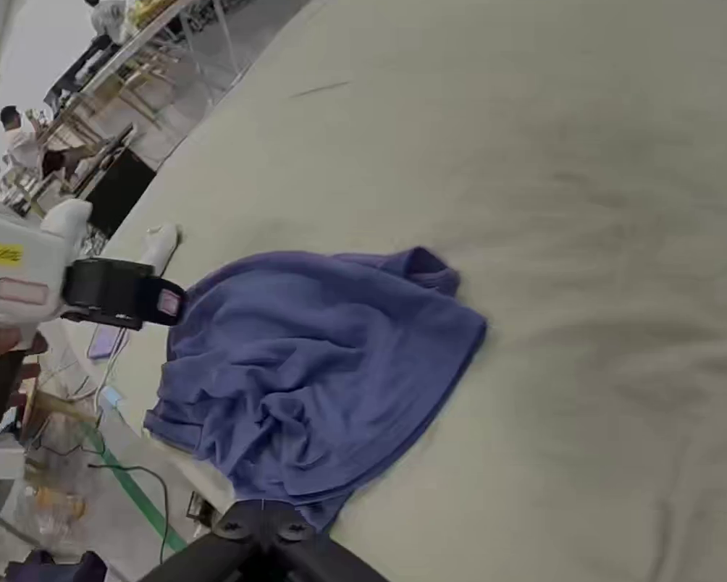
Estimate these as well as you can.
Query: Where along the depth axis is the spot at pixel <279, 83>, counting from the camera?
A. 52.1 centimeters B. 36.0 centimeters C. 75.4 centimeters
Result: C.
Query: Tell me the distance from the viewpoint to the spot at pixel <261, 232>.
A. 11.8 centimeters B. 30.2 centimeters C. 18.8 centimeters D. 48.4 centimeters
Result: D.
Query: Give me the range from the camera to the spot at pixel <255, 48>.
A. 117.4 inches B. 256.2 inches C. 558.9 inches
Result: A.
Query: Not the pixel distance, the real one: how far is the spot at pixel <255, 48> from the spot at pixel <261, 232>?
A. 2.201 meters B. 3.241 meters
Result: B.
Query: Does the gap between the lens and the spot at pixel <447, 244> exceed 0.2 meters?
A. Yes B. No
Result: A.
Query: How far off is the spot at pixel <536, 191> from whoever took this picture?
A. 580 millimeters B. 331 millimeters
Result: B.
